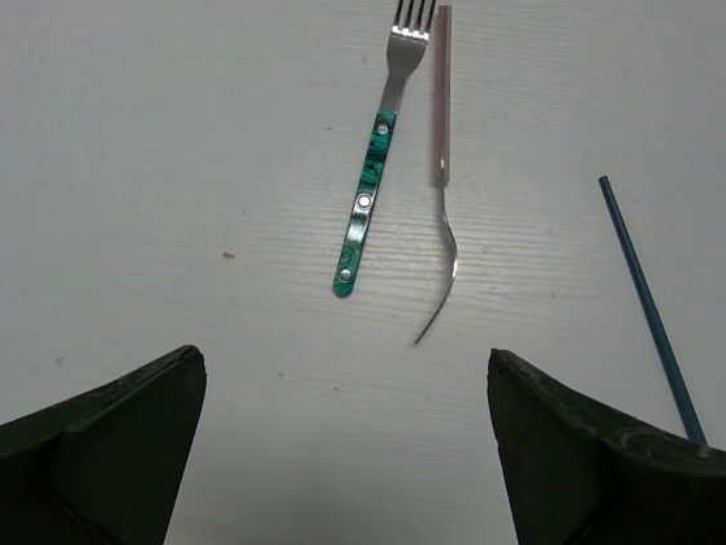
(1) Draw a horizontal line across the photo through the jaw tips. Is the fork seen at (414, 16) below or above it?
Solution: The fork seen at (414, 16) appears above the jaw tips in the photo.
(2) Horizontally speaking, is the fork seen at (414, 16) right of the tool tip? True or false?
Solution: True.
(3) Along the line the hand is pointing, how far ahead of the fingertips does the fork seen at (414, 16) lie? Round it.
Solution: Around 27 cm forward.
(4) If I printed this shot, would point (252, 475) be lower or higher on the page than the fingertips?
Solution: Point (252, 475) is lower in the shot.
